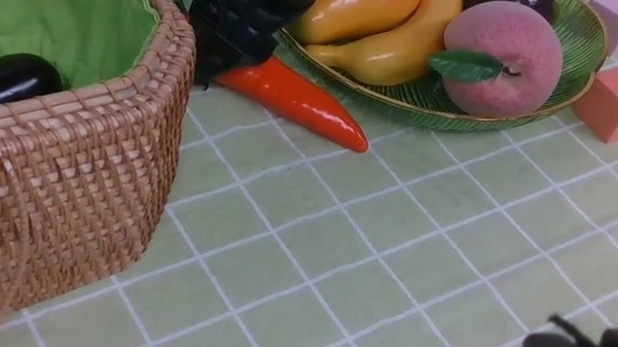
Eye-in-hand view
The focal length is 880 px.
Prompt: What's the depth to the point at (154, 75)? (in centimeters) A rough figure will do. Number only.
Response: 39

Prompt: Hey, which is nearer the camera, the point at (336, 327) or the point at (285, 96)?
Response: point at (336, 327)

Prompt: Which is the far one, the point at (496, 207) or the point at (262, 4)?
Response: point at (496, 207)

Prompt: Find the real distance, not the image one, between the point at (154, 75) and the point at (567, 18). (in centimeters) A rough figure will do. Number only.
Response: 39

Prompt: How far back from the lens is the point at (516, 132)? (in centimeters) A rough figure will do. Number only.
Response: 63

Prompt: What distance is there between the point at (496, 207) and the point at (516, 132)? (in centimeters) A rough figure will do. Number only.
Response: 8

